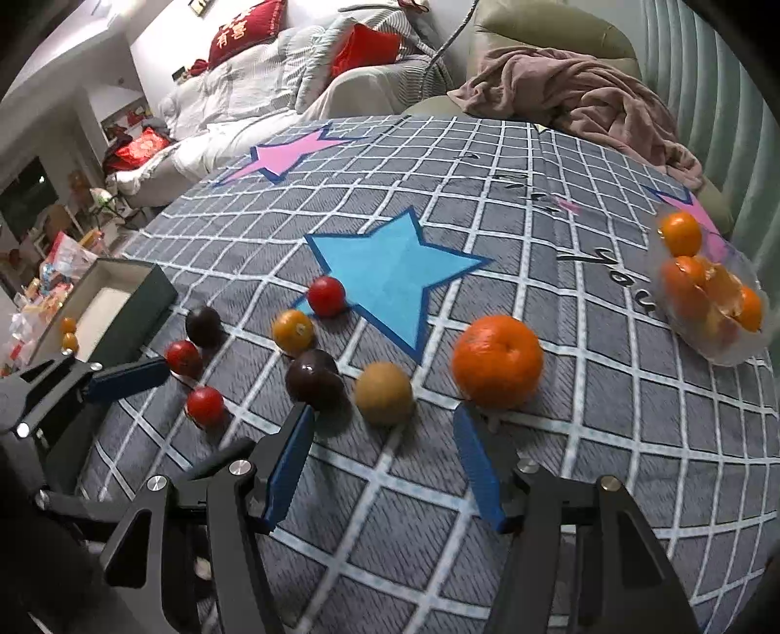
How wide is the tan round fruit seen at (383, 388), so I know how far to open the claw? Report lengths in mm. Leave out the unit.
24
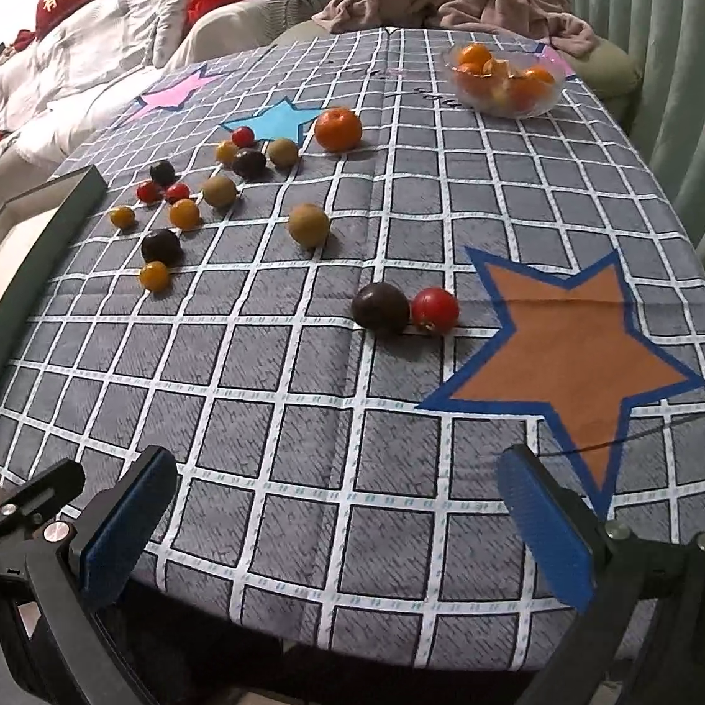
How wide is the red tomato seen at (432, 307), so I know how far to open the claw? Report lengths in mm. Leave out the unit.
23
